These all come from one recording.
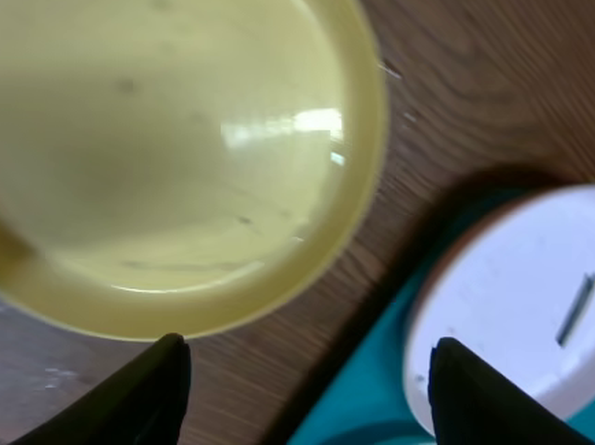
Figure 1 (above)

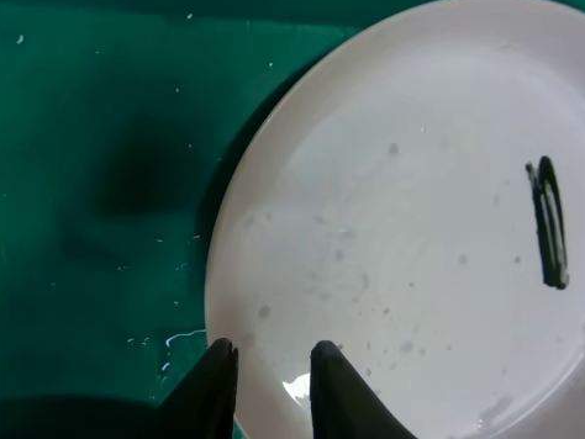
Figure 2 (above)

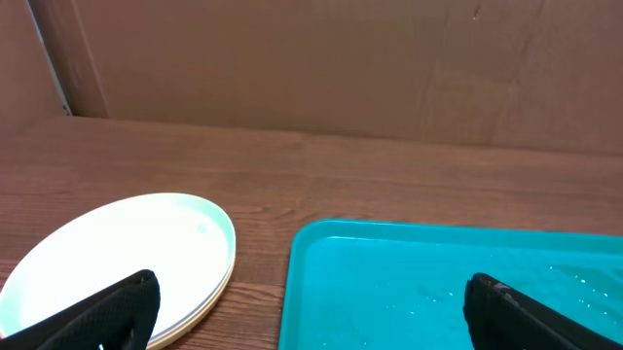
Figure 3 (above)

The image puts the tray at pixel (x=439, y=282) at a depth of thirty-one centimetres.
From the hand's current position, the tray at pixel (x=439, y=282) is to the right.
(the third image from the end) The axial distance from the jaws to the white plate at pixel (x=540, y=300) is sixteen centimetres.
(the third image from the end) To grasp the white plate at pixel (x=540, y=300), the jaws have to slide right.
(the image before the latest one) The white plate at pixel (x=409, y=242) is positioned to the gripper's right.
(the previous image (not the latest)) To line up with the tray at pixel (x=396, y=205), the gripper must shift right.
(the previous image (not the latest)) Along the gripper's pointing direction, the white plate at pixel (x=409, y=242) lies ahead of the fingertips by six centimetres.
